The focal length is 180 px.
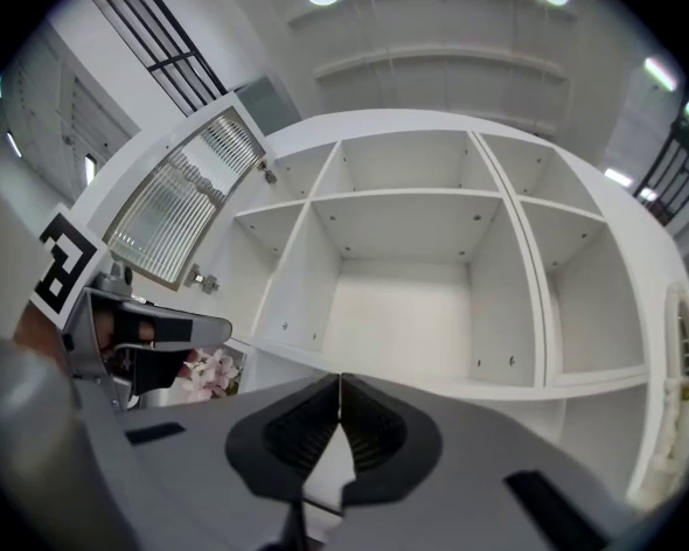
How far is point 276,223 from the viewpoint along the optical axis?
47.7cm

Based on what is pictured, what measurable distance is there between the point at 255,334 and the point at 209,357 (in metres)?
0.219

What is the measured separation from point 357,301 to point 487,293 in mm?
320

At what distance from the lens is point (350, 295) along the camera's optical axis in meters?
0.507

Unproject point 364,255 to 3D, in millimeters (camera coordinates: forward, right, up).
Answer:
(527, 62, 62)

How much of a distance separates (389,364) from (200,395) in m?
0.424

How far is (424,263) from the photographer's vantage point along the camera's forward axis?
19.08 inches

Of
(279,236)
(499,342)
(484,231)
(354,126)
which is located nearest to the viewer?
(499,342)

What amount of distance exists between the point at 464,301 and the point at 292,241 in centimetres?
43.5

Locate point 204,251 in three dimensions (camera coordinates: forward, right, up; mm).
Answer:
(395, -370, 68)

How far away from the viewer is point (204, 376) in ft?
0.904

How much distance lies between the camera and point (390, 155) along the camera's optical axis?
51.5 cm

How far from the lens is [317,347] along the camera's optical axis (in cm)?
43.5

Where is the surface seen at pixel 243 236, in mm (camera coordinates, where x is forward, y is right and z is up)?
(512, -321, 128)

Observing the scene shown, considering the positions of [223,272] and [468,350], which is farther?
[223,272]

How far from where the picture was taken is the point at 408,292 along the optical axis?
0.460 meters

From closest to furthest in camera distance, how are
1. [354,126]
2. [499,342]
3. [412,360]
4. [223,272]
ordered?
[499,342], [412,360], [223,272], [354,126]

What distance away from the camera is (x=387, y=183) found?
61.5 centimetres

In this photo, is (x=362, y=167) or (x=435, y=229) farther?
(x=362, y=167)

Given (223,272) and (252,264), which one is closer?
(223,272)

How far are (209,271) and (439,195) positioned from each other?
57.2 cm

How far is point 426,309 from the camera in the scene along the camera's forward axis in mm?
424

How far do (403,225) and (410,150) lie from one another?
0.313 m
